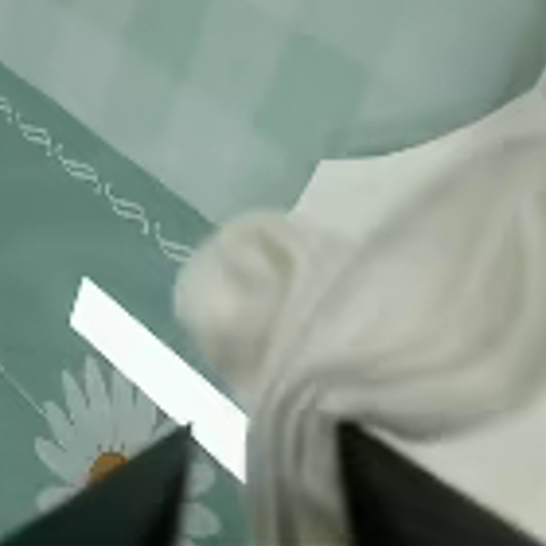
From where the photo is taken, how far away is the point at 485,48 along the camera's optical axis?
0.835ft

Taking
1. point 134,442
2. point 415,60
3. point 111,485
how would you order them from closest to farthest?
point 111,485 < point 415,60 < point 134,442

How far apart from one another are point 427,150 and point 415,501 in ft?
0.483

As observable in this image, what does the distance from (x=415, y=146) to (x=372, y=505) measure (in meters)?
0.142

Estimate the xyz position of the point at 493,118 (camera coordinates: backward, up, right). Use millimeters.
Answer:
(-259, 44, 64)

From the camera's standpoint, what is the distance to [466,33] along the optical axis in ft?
0.846

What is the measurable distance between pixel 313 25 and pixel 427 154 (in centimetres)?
6.1

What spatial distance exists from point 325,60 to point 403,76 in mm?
32

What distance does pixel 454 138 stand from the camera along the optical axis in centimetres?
26.8

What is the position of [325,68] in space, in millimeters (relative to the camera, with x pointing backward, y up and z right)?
(-294, 68, 17)

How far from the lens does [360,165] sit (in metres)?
0.286

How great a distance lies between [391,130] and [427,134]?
1.2cm

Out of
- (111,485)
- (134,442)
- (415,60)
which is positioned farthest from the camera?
(134,442)

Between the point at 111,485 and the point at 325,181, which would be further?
the point at 325,181

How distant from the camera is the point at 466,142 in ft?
0.867

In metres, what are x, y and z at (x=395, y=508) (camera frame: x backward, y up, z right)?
(-0.149, -0.039, 0.020)

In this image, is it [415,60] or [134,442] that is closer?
[415,60]

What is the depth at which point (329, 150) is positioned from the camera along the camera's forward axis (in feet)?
0.978

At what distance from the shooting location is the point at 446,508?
0.146 m

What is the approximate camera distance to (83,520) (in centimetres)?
14.0

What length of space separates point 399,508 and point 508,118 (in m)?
0.144

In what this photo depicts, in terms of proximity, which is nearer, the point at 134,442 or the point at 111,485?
the point at 111,485

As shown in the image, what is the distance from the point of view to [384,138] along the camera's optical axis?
282 millimetres
